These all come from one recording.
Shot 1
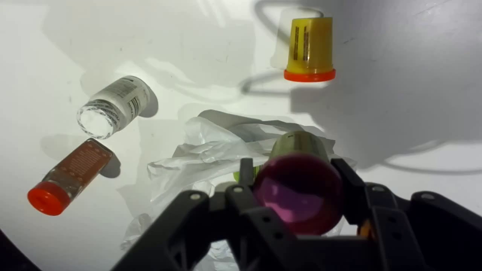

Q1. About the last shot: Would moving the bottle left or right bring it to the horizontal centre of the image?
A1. right

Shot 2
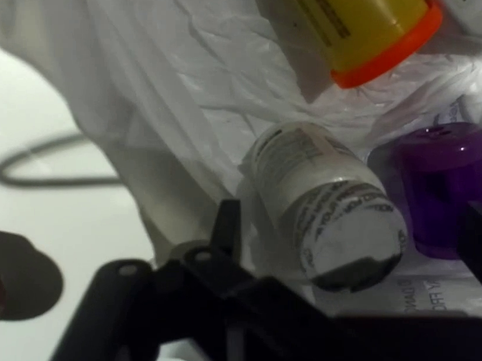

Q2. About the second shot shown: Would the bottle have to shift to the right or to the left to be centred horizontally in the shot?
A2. left

